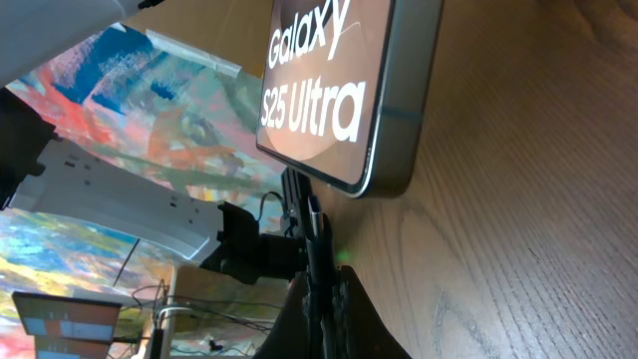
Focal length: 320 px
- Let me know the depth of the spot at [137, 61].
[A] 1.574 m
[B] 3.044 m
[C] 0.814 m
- [C] 0.814 m
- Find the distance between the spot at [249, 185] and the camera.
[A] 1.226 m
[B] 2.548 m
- [A] 1.226 m
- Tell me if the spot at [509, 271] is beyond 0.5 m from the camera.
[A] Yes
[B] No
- [B] No
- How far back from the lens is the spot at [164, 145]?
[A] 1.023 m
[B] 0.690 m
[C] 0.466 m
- [A] 1.023 m
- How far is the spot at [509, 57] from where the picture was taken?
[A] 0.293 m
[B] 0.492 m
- [A] 0.293 m
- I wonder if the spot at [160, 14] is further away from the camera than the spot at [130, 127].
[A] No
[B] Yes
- [A] No
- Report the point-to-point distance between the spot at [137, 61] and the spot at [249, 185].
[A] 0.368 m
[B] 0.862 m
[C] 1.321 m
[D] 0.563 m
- [D] 0.563 m
